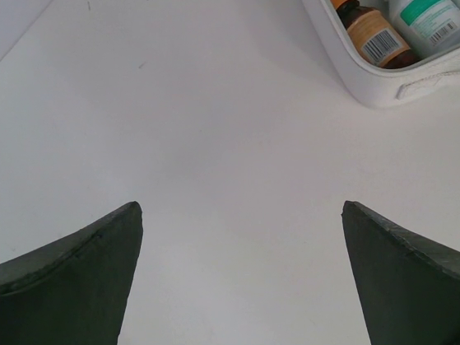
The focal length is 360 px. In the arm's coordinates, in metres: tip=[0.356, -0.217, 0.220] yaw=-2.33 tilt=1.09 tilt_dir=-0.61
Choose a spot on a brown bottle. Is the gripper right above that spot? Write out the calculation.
Brown bottle: at (383, 48)
Spot straight below the gripper: (301, 224)
Error right in the image ≈ 0.080 m
Error up in the image ≈ 0.144 m
Image right, in the arm's axes = (cos(yaw), sin(yaw)) = (cos(-2.33), sin(-2.33)) = (-0.688, -0.725)
Image up, in the arm's axes = (-sin(yaw), cos(yaw)) = (0.725, -0.688)
Move = error right × image right + error up × image up = 0.080 × (-0.688, -0.725) + 0.144 × (0.725, -0.688) = (0.049, -0.157) m
Goal = tip + move = (0.356, -0.217) + (0.049, -0.157) = (0.405, -0.374) m
Distance to move = √(0.049² + (-0.157)²) = 0.164 m
Lined up (within 0.02 m)? 0.164 ≥ 0.02, so no
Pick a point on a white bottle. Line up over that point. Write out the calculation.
White bottle: at (427, 17)
Spot straight below the gripper: (301, 224)
Error right in the image ≈ 0.116 m
Error up in the image ≈ 0.167 m
Image right, in the arm's axes = (cos(yaw), sin(yaw)) = (cos(-2.33), sin(-2.33)) = (-0.688, -0.725)
Image up, in the arm's axes = (-sin(yaw), cos(yaw)) = (0.725, -0.688)
Move = error right × image right + error up × image up = 0.116 × (-0.688, -0.725) + 0.167 × (0.725, -0.688) = (0.041, -0.199) m
Goal = tip + move = (0.356, -0.217) + (0.041, -0.199) = (0.397, -0.416) m
Distance to move = √(0.041² + (-0.199)²) = 0.203 m
Lined up before moving (within 0.02 m)? 0.203 ≥ 0.02, so no
